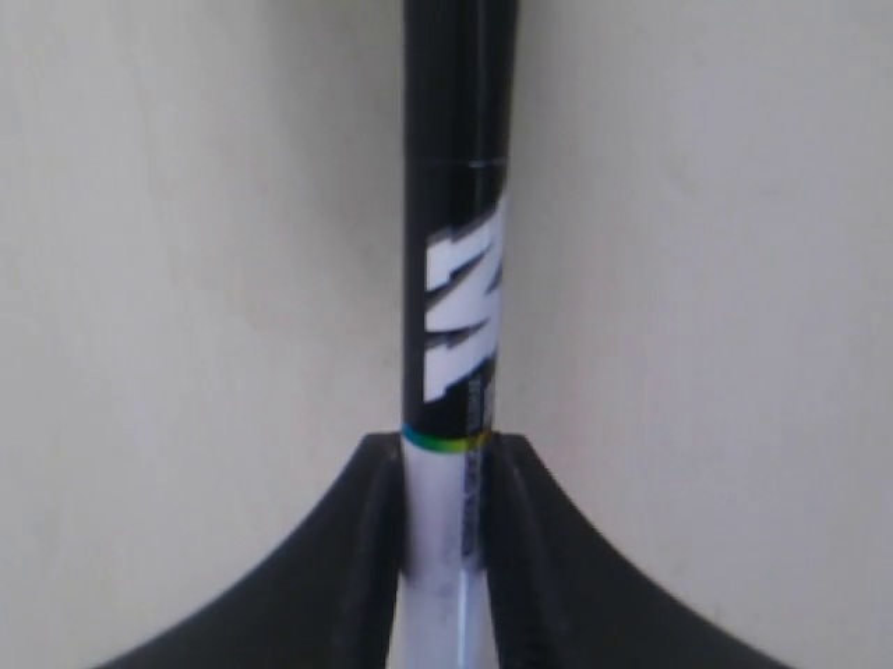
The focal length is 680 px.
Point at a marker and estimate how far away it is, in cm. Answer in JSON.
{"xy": [461, 41], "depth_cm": 7.9}
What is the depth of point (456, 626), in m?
0.107
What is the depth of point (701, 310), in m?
0.143
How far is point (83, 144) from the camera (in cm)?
14.4
